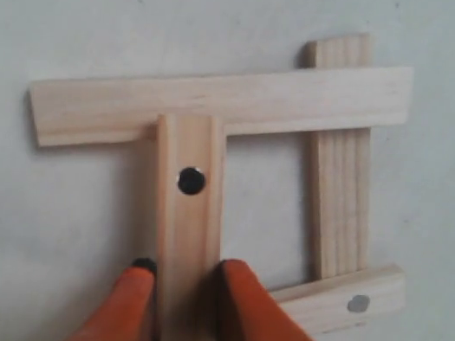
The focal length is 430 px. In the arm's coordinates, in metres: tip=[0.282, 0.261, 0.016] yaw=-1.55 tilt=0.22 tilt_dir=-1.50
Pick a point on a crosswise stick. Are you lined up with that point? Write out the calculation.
Crosswise stick: pixel (218, 105)
Where the gripper would land: (189, 290)
Offset right in the image ≈ 0.012 m
Offset up in the image ≈ 0.049 m
Image right, in the arm's axes = (cos(yaw), sin(yaw)) = (cos(-1.55), sin(-1.55)) = (0.021, -1.000)
Image up, in the arm's axes = (-sin(yaw), cos(yaw)) = (1.000, 0.021)
Move = offset right × image right + offset up × image up = 0.012 × (0.021, -1.000) + 0.049 × (1.000, 0.021) = (0.049, -0.011) m
New position = tip + move = (0.282, 0.261) + (0.049, -0.011) = (0.331, 0.250) m
Distance to move = √(0.049² + (-0.011)²) = 0.050 m
Lined up (within 0.02 m)? 0.050 ≥ 0.02, so no
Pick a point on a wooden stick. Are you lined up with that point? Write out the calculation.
Wooden stick: pixel (191, 203)
Where the gripper would land: (189, 290)
Offset right in the image ≈ 0.000 m
Offset up in the image ≈ 0.028 m
Image right, in the arm's axes = (cos(yaw), sin(yaw)) = (cos(-1.55), sin(-1.55)) = (0.021, -1.000)
Image up, in the arm's axes = (-sin(yaw), cos(yaw)) = (1.000, 0.021)
Move = offset right × image right + offset up × image up = 0.000 × (0.021, -1.000) + 0.028 × (1.000, 0.021) = (0.028, 0.001) m
New position = tip + move = (0.282, 0.261) + (0.028, 0.001) = (0.310, 0.262) m
Distance to move = √(0.028² + 0.001²) = 0.028 m
Lined up (within 0.02 m)? 0.028 ≥ 0.02, so no
